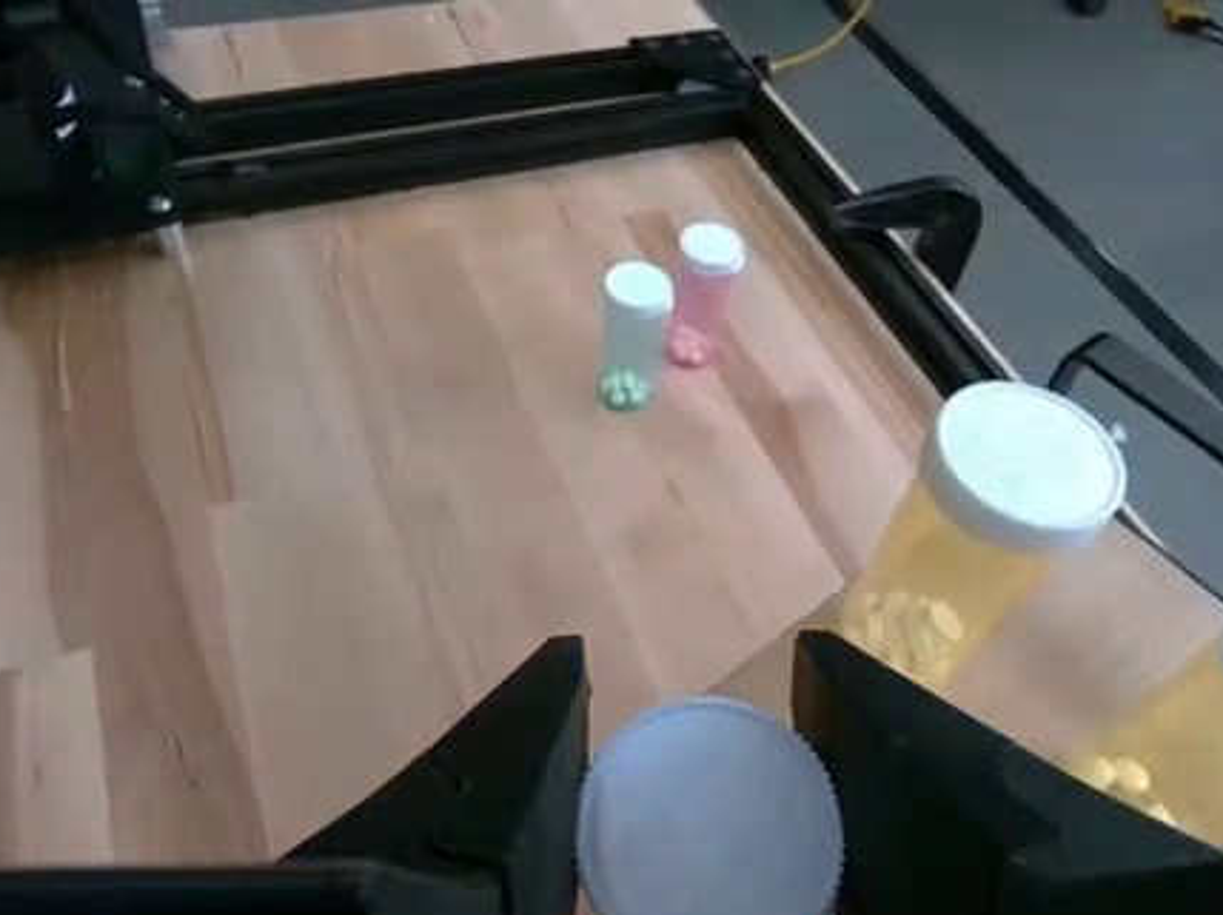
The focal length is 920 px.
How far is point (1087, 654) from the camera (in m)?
0.178
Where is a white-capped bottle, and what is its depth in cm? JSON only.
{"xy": [708, 833], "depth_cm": 8.7}
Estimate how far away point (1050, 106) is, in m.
2.422
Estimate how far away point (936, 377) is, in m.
0.430
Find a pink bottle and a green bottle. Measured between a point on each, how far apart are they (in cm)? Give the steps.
Pink bottle: pixel (702, 295), depth: about 39.9 cm
Green bottle: pixel (631, 337), depth: about 36.7 cm
Gap across the image: about 4.0 cm
Depth gap = 39.9 - 36.7 = 3.2 cm
Distance = sqrt(gap across the image^2 + depth gap^2) = sqrt(4.0^2 + 3.2^2) = 5.1 cm
